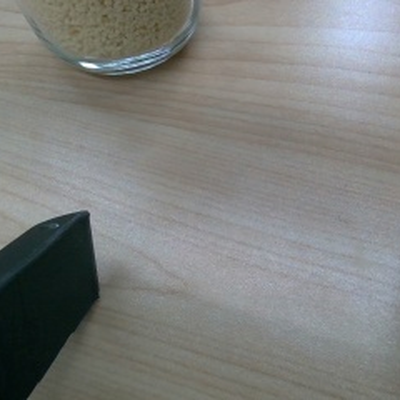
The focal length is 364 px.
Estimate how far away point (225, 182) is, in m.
0.111
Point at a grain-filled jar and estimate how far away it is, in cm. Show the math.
Location: (109, 29)
Opposite edges: (39, 38), (190, 38)
Span in the image = 190 - 39 = 151 px
Real span: about 4.8 cm
Distance from the camera = focal length * real span / span in the image = 364 * 4.8 / 151 = 11.6 cm
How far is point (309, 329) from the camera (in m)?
0.091
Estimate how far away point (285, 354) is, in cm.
8.9
